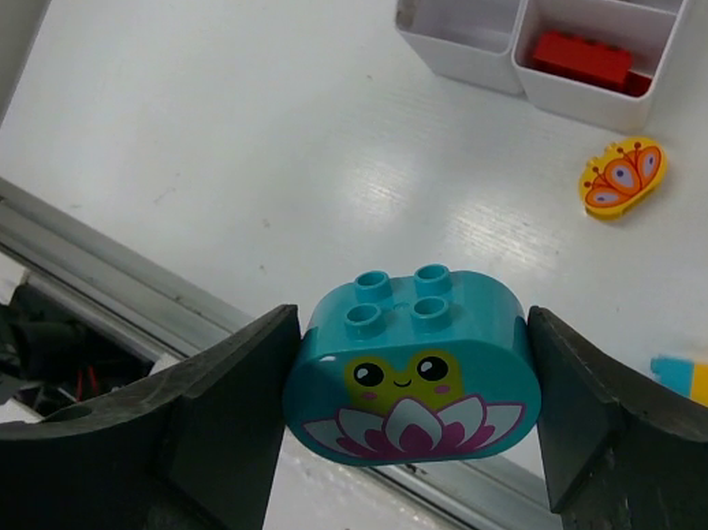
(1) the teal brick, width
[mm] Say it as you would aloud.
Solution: Fifty-five millimetres
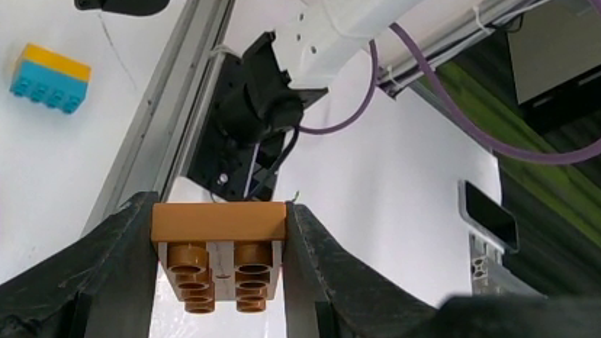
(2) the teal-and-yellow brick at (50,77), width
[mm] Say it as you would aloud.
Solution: Sixty-six millimetres
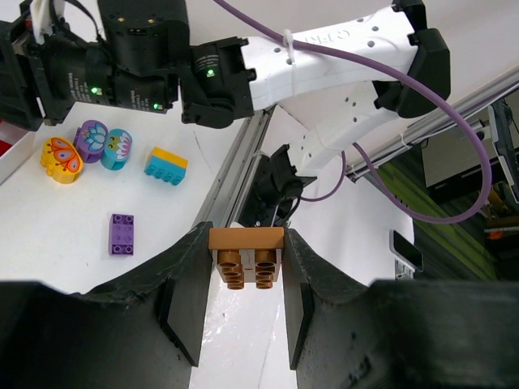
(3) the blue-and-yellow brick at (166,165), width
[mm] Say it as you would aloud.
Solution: Sixty-seven millimetres
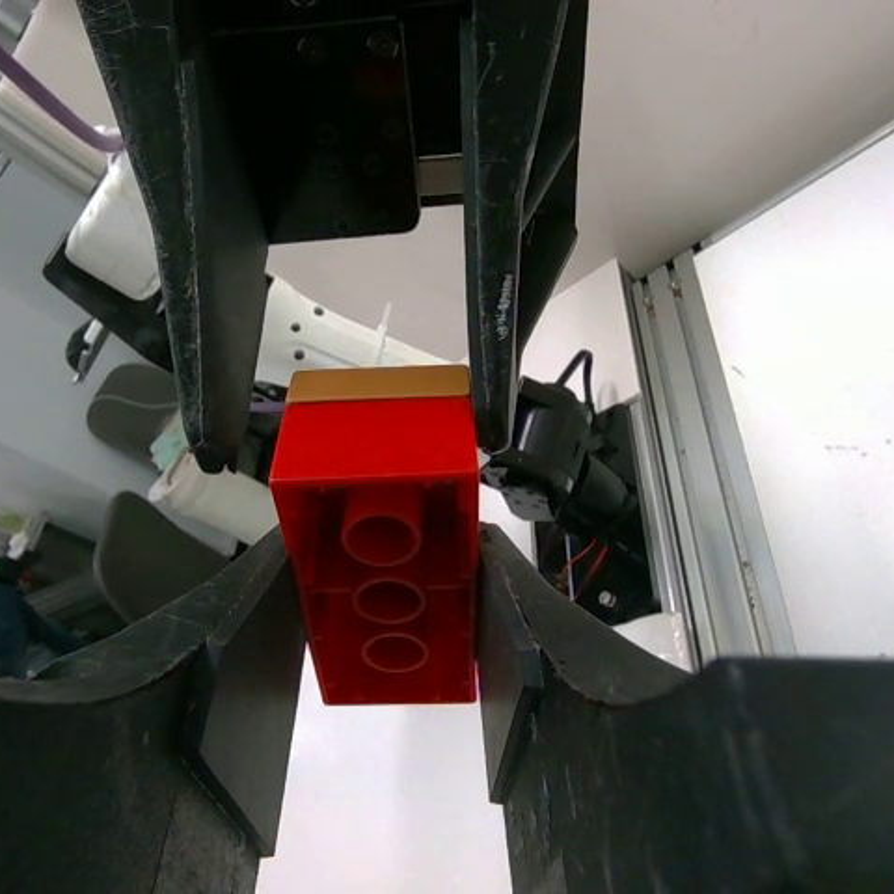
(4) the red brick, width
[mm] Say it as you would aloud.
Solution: Thirty-one millimetres
